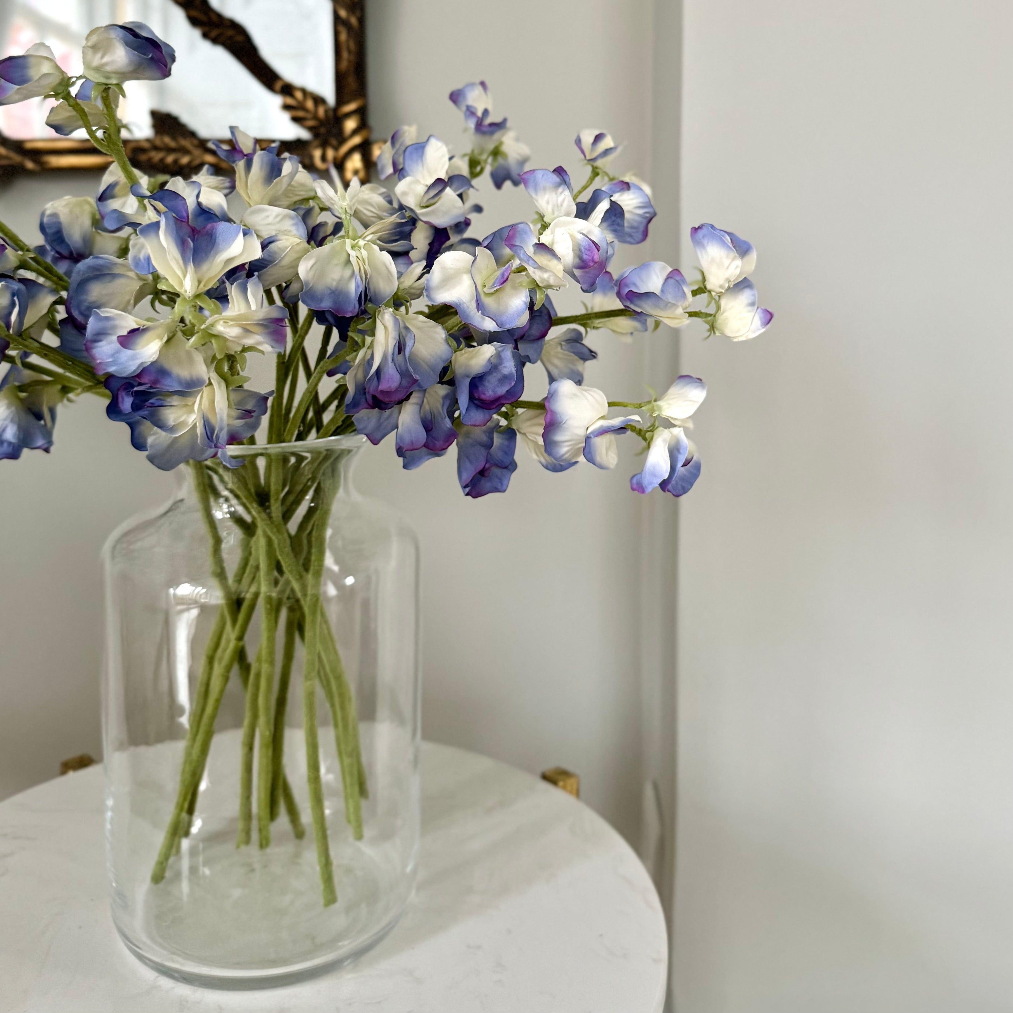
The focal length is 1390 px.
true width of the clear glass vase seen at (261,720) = 17.9 cm
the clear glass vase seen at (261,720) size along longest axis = 31.0 cm
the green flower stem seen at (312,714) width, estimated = 0.7 cm
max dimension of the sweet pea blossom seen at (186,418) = 6.9 cm
